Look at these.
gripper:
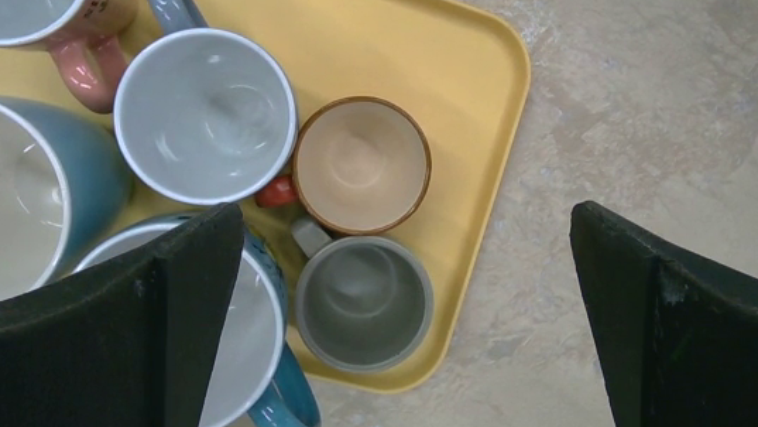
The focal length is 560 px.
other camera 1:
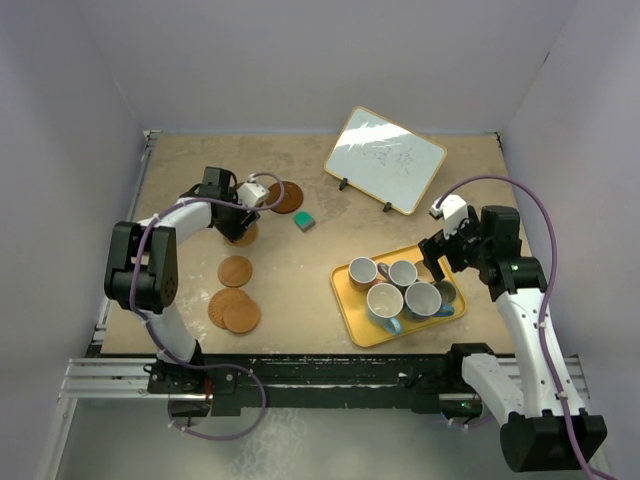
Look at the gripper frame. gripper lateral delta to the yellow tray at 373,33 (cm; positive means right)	-1.9
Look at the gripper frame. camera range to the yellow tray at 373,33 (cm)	30.8
